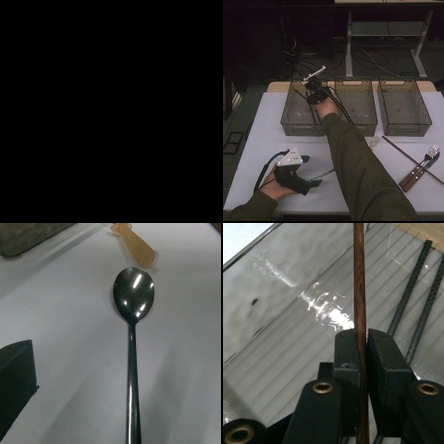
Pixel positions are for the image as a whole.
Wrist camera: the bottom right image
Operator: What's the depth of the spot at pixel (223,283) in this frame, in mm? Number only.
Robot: 145
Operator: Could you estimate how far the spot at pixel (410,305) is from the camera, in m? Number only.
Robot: 0.197
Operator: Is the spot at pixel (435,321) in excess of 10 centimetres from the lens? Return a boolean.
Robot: True
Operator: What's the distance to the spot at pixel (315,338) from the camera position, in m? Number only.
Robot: 0.195
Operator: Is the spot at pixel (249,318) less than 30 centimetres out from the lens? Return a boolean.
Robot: True
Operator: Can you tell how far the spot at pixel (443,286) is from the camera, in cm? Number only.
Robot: 20.0
